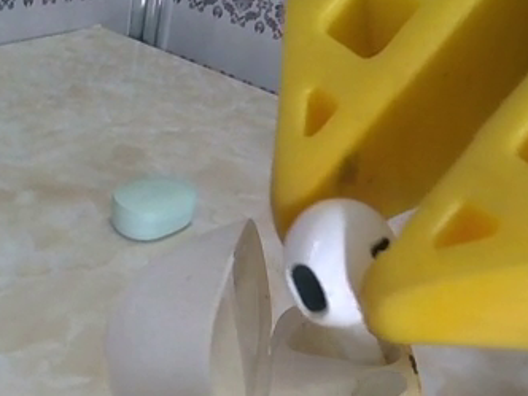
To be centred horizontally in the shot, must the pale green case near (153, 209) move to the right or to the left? right
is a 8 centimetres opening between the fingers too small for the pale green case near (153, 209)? no
